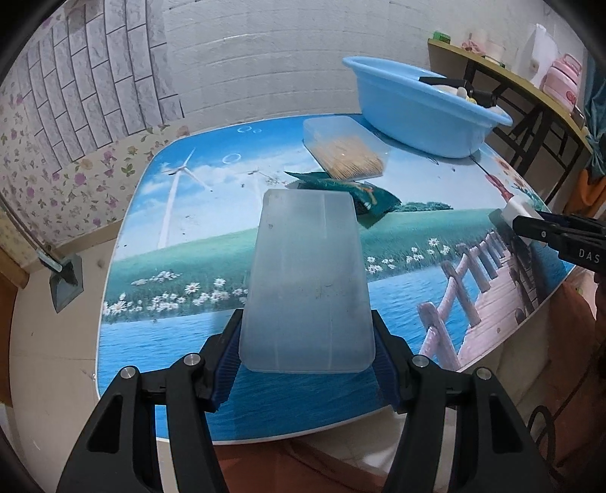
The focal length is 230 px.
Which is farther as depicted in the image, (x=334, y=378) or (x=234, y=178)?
(x=234, y=178)

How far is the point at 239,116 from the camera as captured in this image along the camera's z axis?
2.163 feet

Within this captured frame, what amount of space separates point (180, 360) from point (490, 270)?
0.717 feet

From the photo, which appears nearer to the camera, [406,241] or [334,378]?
[334,378]

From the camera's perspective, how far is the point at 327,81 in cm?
62.4

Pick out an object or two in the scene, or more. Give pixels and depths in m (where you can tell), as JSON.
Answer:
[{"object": "green snack packet", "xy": [364, 200], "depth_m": 0.175}, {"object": "blue basin", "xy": [408, 113], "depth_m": 0.206}, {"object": "white charger plug", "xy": [516, 208]}, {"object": "bench", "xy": [158, 341], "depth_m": 0.120}, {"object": "frosted translucent phone case", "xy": [306, 281], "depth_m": 0.111}]

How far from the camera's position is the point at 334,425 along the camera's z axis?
9.6cm

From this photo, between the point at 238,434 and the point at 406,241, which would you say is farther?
the point at 406,241

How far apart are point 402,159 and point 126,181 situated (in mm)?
943

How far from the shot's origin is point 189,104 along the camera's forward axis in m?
0.561

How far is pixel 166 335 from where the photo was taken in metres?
0.123

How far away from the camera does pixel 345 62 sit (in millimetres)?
211

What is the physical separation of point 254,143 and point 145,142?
655mm

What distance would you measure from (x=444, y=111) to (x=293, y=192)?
19.1cm

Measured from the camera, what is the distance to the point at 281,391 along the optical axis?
0.108 metres

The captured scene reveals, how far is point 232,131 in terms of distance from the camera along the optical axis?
0.279m

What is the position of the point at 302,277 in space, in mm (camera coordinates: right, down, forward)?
(-1, 11, 112)

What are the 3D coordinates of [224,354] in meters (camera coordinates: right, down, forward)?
(-0.030, 0.038, 0.078)
